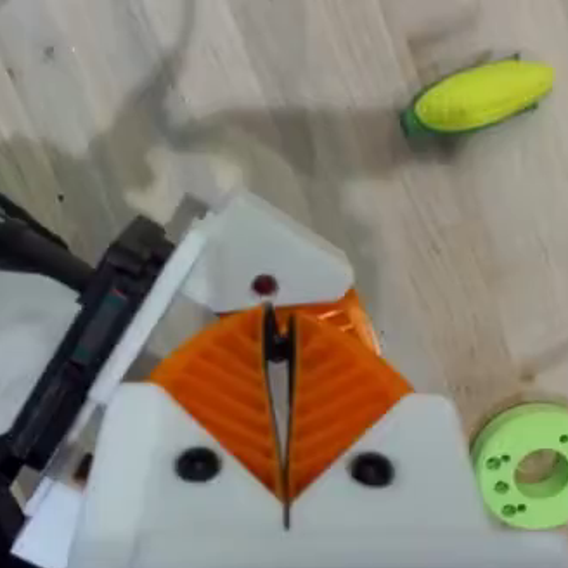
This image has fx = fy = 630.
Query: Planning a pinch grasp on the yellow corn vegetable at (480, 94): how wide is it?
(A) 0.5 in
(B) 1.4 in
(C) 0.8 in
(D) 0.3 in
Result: (B)
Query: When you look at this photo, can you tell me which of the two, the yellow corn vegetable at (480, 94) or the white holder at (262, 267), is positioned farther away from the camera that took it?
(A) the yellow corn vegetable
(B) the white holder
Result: (A)
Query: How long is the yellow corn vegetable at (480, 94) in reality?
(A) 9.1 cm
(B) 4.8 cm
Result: (A)
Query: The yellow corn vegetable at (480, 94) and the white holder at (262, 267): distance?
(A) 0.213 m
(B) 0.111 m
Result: (A)
